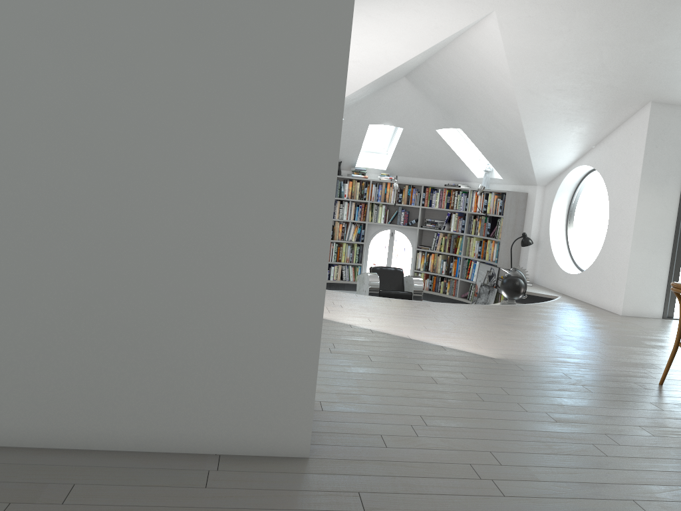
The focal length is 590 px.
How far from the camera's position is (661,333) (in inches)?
236

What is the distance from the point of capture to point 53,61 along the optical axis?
218cm

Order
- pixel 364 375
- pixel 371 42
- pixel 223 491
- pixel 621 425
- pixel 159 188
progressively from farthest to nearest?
pixel 371 42
pixel 364 375
pixel 621 425
pixel 159 188
pixel 223 491

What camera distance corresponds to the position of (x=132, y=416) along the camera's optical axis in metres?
2.34

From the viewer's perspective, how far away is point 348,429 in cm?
277

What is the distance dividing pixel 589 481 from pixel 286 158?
185 cm

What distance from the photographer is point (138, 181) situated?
2255mm

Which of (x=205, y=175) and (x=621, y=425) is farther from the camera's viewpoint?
(x=621, y=425)

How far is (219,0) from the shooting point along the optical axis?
2232 millimetres

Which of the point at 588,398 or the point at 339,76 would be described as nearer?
the point at 339,76

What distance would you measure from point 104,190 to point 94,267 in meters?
0.30

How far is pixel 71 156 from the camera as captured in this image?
2.21m

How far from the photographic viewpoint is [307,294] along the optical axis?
2.38 meters

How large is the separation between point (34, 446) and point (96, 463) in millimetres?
282

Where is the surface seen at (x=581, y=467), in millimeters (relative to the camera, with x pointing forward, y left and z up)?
(2619, -1071, -1020)

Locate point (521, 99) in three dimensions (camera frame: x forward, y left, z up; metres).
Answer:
(6.70, -2.06, 1.57)

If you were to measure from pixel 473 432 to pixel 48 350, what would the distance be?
1.95 meters

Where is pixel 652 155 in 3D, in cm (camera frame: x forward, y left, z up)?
(668, -353, 93)

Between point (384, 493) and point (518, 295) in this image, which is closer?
point (384, 493)

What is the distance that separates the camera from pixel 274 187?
2.32 m

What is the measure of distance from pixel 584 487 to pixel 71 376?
6.94 feet

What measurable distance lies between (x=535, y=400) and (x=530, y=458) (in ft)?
2.83

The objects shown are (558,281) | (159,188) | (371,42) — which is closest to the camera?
(159,188)
